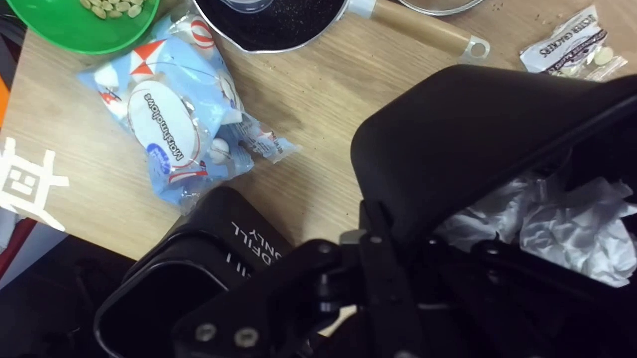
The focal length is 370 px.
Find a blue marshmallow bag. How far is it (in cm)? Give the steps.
Position in the image: (164, 86)
Opposite edges: (142, 45), (231, 178)
Span in the image = √((231 − 142)² + (178 − 45)²) = 160 px
True span ≈ 16.9 cm
Distance from the camera = focal length × true span / span in the image = 370 × 16.9 / 160 = 39.1 cm
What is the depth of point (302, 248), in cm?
12.1
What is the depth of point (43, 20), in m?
0.376
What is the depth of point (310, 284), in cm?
11.0
